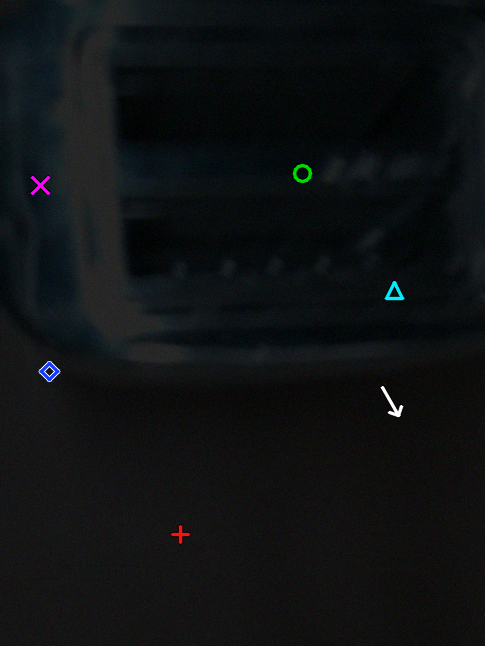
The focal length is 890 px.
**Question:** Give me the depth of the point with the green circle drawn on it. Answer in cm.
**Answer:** ~38.4 centimetres

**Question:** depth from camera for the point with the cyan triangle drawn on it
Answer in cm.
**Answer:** ~37.6 centimetres

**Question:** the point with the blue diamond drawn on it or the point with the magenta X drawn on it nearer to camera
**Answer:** the point with the magenta X drawn on it

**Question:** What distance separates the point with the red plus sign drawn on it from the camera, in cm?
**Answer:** ~53.1 centimetres

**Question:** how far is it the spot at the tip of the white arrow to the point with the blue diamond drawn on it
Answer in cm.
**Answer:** ~21.5 centimetres

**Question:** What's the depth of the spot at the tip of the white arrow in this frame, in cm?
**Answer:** ~55.4 centimetres

